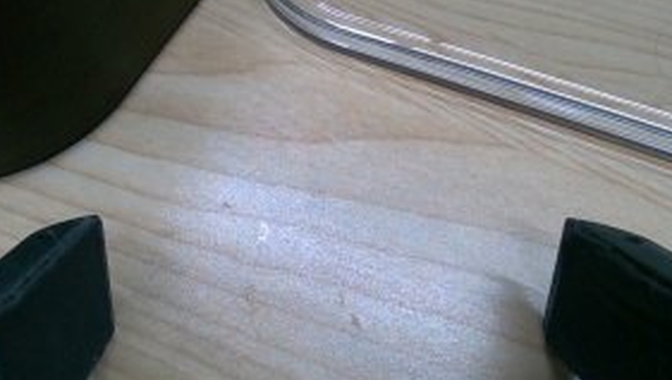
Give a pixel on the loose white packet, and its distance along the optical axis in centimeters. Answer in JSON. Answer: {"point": null, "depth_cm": null}
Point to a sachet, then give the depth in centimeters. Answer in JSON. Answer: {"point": null, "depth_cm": null}
